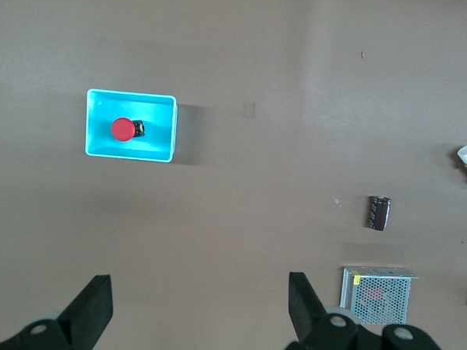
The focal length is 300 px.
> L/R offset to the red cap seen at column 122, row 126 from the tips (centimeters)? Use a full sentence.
To line the gripper up with the red cap seen at column 122, row 126, it needs to move 14.7 centimeters to the left.
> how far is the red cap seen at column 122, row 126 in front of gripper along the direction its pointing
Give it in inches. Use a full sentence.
Only counting the approach direction, the red cap seen at column 122, row 126 is forward of the fingertip plane by 12.8 inches.
